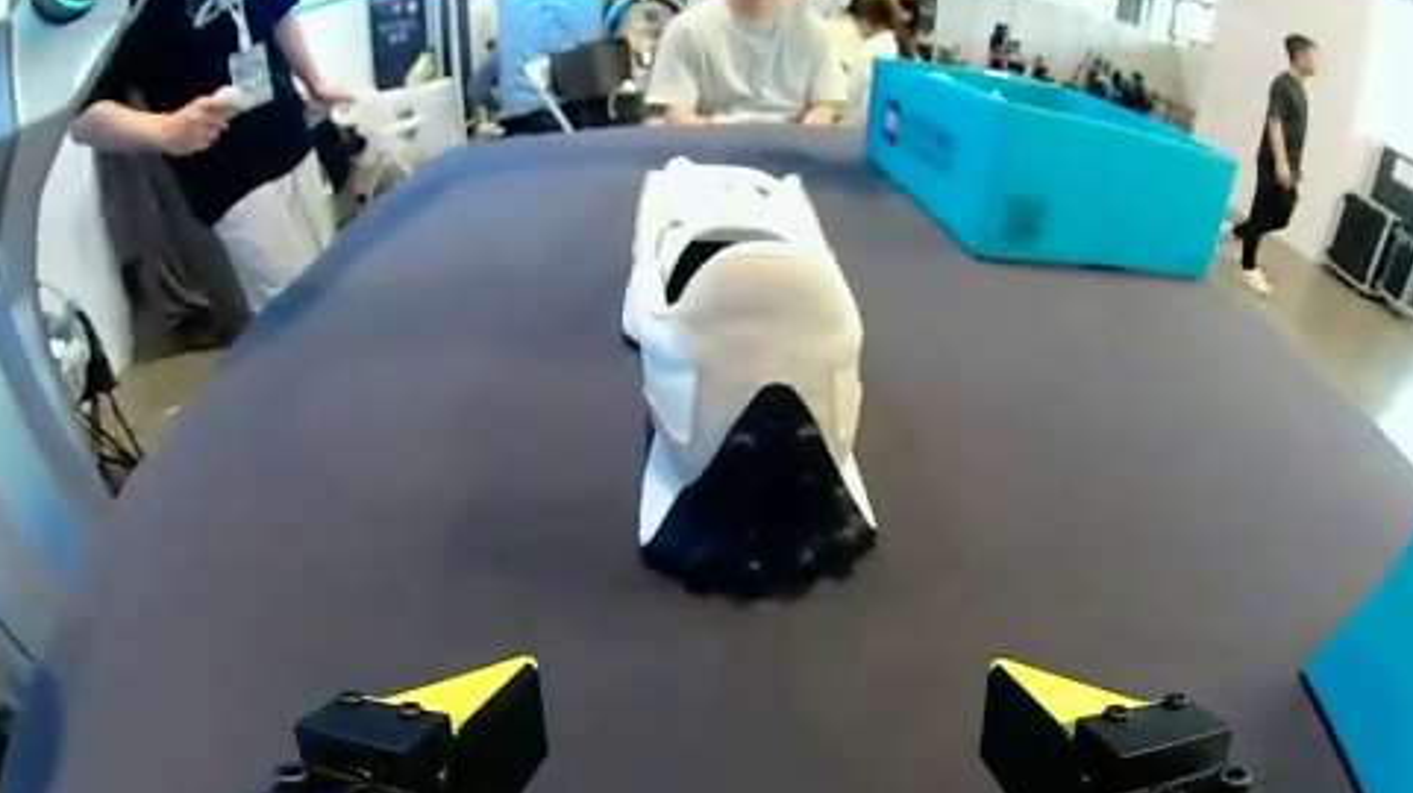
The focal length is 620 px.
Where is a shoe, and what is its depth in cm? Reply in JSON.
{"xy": [741, 318], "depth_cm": 18.1}
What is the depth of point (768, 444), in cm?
19.0
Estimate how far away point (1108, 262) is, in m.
0.51
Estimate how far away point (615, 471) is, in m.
0.28
